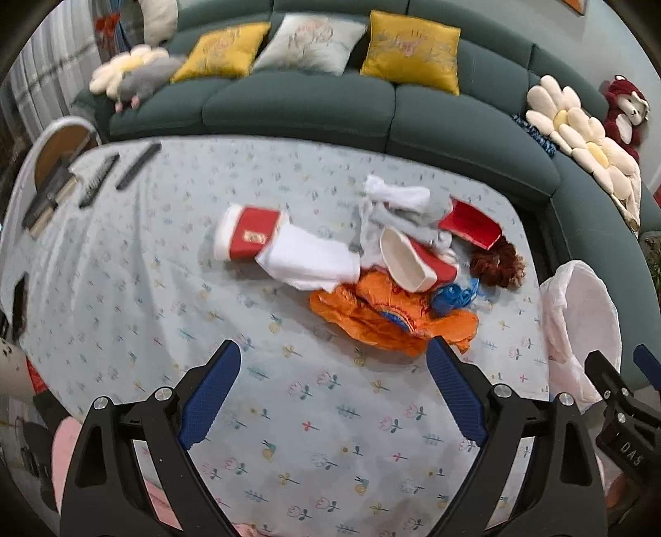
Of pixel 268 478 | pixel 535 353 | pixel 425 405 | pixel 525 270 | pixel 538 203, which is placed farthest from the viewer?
pixel 538 203

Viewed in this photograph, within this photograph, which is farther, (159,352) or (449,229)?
(449,229)

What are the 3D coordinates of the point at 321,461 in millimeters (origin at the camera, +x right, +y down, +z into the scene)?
(-9, 186, 194)

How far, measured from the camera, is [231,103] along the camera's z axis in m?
0.737

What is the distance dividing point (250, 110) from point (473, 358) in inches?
36.78

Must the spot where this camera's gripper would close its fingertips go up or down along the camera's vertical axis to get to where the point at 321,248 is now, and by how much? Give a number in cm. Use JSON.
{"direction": "up", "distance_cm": 5.6}

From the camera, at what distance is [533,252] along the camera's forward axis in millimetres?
924

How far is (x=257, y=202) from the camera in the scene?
363 millimetres

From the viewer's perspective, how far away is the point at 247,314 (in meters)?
0.271

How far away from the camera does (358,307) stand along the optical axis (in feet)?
0.851

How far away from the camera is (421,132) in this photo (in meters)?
0.695

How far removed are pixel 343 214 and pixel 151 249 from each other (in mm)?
291

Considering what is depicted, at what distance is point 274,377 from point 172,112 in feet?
3.583

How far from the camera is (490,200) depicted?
406 millimetres

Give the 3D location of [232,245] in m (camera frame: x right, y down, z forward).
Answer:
(-0.114, -0.026, 0.277)

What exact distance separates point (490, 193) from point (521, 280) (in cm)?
19.8

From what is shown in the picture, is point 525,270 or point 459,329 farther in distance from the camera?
point 525,270

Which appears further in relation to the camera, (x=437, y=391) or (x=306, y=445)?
(x=437, y=391)

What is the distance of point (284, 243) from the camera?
0.884ft

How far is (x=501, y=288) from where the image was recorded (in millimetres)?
305

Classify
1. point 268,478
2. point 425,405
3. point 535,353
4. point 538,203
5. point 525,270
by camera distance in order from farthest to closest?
1. point 538,203
2. point 525,270
3. point 535,353
4. point 425,405
5. point 268,478

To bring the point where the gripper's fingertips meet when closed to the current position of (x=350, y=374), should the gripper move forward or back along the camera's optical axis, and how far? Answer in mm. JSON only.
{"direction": "forward", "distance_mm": 113}

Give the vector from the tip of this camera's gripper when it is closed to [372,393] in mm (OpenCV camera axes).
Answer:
(42, 92, 103)

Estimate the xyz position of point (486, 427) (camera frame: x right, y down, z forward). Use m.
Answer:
(0.051, 0.053, 0.060)

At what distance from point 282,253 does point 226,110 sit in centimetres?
81.2

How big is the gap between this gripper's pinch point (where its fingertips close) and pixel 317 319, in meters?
0.146

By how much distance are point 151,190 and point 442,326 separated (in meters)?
0.509
